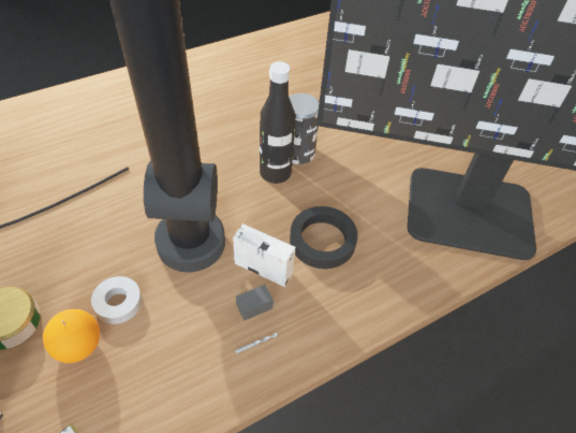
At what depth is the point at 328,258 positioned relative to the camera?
83.7cm

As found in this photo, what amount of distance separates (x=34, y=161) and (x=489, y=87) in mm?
785

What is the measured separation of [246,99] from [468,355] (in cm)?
117.0

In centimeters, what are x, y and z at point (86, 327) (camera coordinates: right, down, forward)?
(-27.1, 14.8, 71.0)

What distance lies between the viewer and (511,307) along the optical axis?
1854 millimetres

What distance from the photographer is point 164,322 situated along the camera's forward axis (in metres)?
0.782

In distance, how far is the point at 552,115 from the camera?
2.440 ft

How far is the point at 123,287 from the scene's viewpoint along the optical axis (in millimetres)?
794

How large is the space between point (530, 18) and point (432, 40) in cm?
11.8

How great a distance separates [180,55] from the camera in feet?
1.801

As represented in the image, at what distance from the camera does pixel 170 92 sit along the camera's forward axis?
57.1 centimetres

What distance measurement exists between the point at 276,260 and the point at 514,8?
45.8 cm

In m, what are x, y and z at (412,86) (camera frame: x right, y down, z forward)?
(0.179, -0.187, 0.753)

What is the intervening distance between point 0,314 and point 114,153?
1.194 ft

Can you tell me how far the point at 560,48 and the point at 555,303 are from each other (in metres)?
1.451

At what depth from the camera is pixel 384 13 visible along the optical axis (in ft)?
2.217

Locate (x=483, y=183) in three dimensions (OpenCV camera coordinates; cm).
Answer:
(33.0, -5.6, 88.5)

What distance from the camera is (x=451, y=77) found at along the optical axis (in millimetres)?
730
